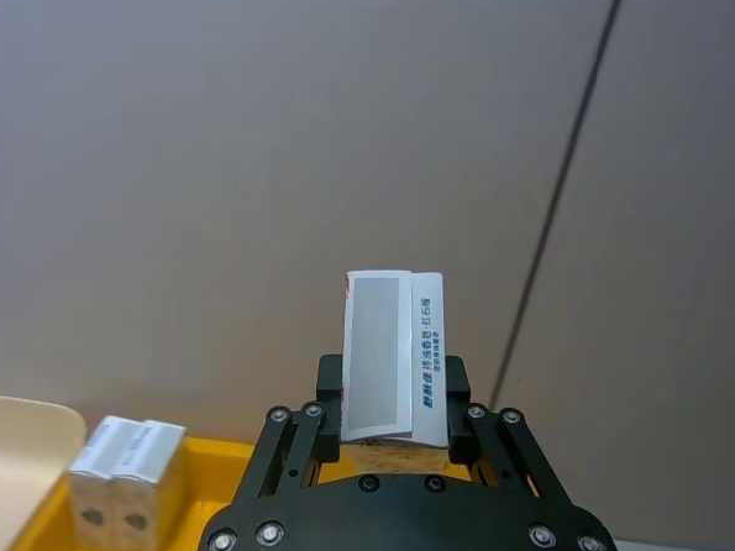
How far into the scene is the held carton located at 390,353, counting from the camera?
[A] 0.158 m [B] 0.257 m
[A] 0.158 m
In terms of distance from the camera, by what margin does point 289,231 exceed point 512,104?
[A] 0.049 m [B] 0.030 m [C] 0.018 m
[A] 0.049 m
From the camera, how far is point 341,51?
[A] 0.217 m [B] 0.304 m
[B] 0.304 m
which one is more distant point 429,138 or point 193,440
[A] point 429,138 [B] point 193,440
[B] point 193,440
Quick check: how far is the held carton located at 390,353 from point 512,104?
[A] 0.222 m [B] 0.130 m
[A] 0.222 m
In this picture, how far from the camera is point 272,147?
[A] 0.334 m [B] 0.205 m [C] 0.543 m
[A] 0.334 m
